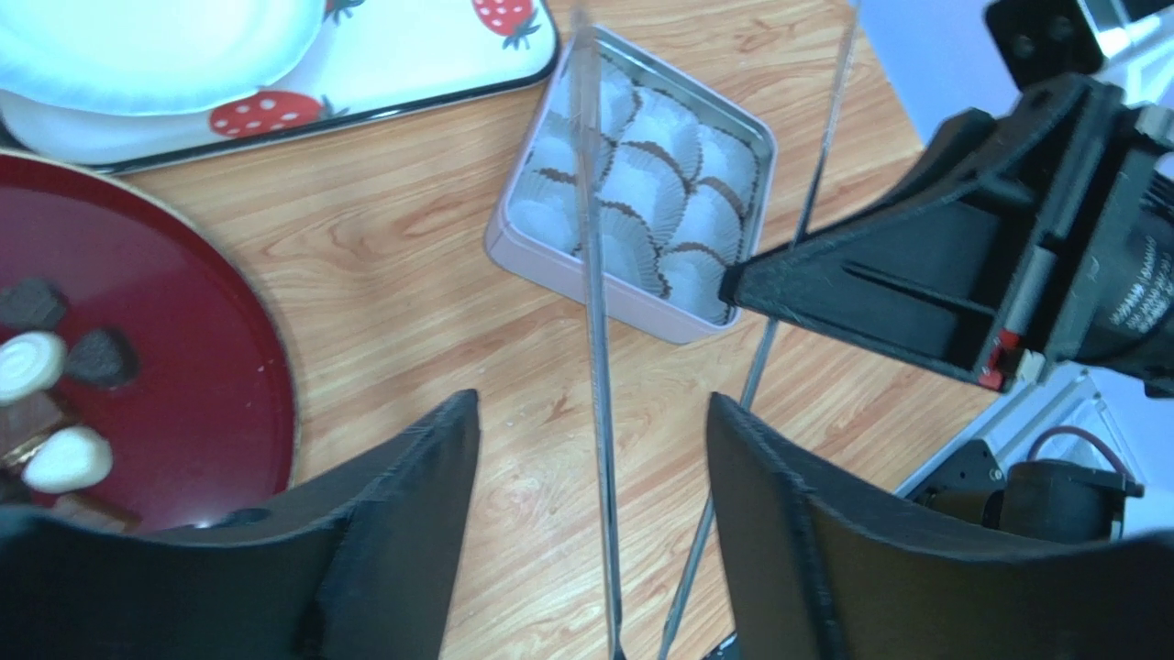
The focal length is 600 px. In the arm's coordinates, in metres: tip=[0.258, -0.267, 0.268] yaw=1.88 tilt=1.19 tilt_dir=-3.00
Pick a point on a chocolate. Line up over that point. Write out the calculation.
Chocolate: at (30, 365)
Where the gripper would land: (440, 469)
Gap right in the picture ≈ -0.209 m
Gap up in the picture ≈ 0.043 m
Picture right, in the arm's axes = (cos(yaw), sin(yaw)) = (cos(1.88), sin(1.88)) = (-0.304, 0.953)
Picture up, in the arm's axes = (-sin(yaw), cos(yaw)) = (-0.953, -0.304)
Move = gap right × picture right + gap up × picture up = -0.209 × (-0.304, 0.953) + 0.043 × (-0.953, -0.304) = (0.023, -0.212) m
New position = tip + move = (0.258, -0.267) + (0.023, -0.212) = (0.281, -0.479) m
Length of the move = √(0.023² + (-0.212)²) = 0.213 m
Already lined up (within 0.02 m)? 0.213 ≥ 0.02, so no
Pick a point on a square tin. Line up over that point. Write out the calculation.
Square tin: at (634, 179)
Where the gripper would land: (440, 469)
Gap right in the picture ≈ 0.122 m
Gap up in the picture ≈ 0.219 m
Picture right, in the arm's axes = (cos(yaw), sin(yaw)) = (cos(1.88), sin(1.88)) = (-0.304, 0.953)
Picture up, in the arm's axes = (-sin(yaw), cos(yaw)) = (-0.953, -0.304)
Move = gap right × picture right + gap up × picture up = 0.122 × (-0.304, 0.953) + 0.219 × (-0.953, -0.304) = (-0.246, 0.050) m
New position = tip + move = (0.258, -0.267) + (-0.246, 0.050) = (0.012, -0.217) m
Length of the move = √((-0.246)² + 0.050²) = 0.251 m
Already lined up (within 0.02 m)? 0.251 ≥ 0.02, so no
